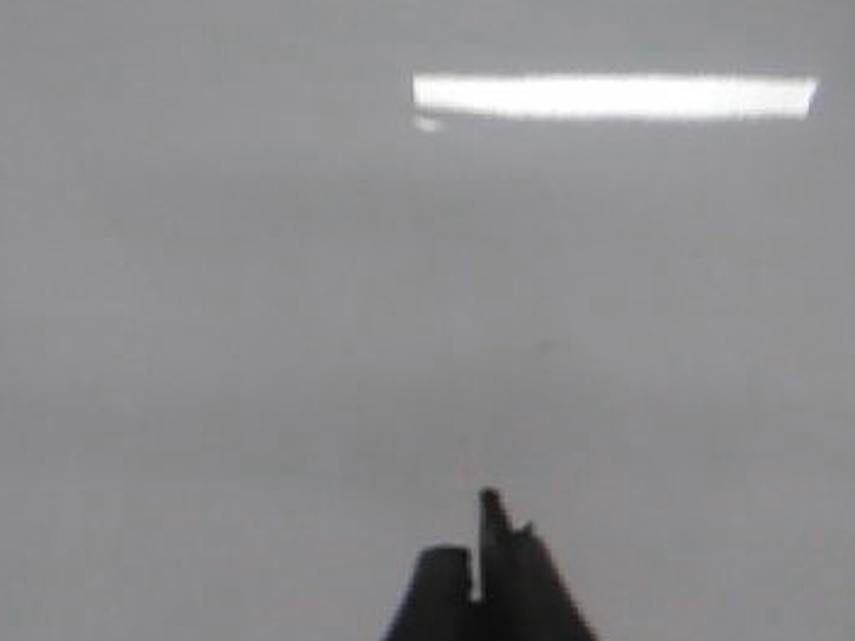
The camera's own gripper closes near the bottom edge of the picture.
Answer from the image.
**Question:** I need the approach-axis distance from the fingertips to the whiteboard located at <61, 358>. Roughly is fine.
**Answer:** Approximately 253 millimetres.

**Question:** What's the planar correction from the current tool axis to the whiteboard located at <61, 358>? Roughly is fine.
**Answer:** 133 millimetres left, then 78 millimetres down.

